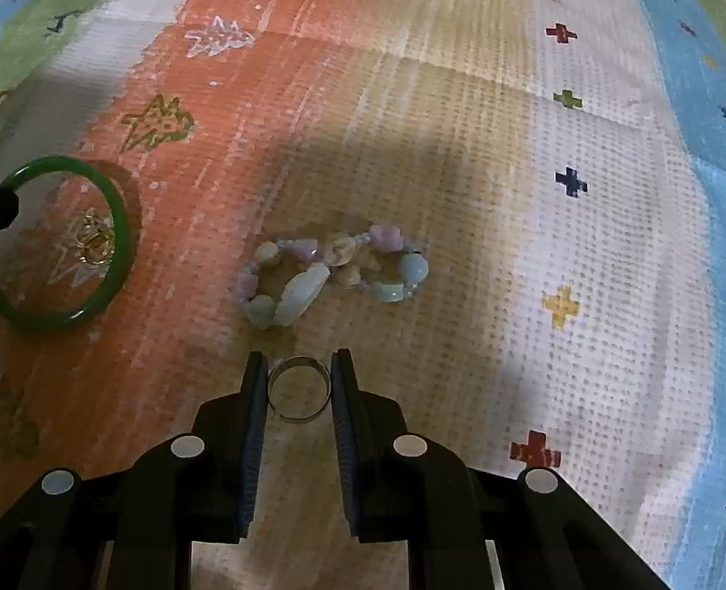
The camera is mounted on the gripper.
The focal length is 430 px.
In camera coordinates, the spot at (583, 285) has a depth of 6.1 inches.
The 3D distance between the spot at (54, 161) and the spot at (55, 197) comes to 1.1 inches.
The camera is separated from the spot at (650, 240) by 6.4 inches.
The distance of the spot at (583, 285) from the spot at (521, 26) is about 6.4 inches.
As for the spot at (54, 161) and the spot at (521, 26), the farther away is the spot at (521, 26).
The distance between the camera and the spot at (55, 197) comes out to 6.2 inches.
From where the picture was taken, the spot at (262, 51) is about 7.5 inches away.
